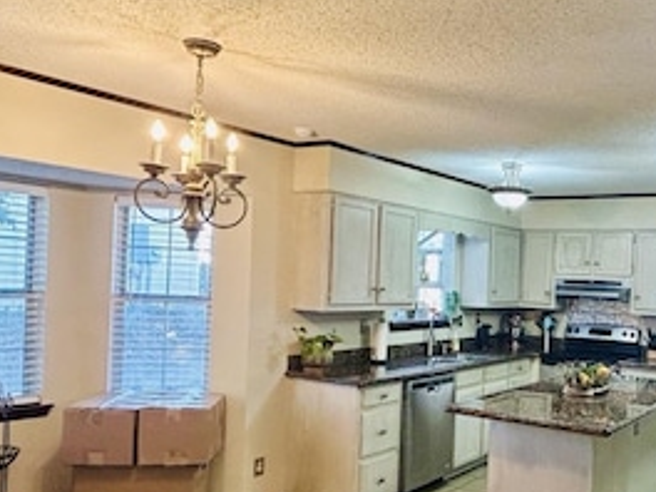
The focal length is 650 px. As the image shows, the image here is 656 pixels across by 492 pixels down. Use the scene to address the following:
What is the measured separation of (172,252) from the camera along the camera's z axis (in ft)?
15.6

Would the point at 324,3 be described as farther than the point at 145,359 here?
No

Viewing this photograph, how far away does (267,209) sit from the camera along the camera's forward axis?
184 inches

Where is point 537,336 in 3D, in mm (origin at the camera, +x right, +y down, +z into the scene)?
(2297, 991, 6757)

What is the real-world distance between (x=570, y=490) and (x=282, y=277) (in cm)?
244

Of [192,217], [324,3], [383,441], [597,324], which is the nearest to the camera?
[324,3]

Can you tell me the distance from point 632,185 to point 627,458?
283cm

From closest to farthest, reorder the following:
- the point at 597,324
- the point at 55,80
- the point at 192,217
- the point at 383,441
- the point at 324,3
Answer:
the point at 324,3, the point at 192,217, the point at 55,80, the point at 383,441, the point at 597,324

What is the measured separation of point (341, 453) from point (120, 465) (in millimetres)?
1299

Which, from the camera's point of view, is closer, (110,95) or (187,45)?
(187,45)

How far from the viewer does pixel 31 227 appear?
459 centimetres

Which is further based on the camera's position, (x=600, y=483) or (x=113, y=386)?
(x=113, y=386)

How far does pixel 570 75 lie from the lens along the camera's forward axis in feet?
9.15

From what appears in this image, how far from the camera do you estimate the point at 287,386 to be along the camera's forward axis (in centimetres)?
478

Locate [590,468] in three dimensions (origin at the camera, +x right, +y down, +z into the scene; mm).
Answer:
(1371, 1173, 3146)

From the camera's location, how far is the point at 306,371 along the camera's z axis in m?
4.75

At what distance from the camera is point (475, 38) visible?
250 cm

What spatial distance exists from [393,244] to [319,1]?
9.86 ft

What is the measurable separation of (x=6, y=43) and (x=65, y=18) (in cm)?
54

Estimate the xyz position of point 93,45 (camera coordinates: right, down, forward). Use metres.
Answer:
(-0.91, -0.82, 3.13)

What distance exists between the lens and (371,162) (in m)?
4.97

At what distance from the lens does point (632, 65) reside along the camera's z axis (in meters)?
2.57

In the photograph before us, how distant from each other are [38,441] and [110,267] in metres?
1.14
